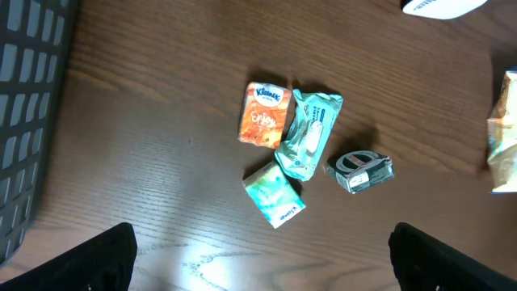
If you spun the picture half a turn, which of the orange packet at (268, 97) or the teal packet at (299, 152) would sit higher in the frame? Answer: the teal packet
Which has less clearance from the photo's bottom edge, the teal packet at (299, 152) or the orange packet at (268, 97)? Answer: the teal packet
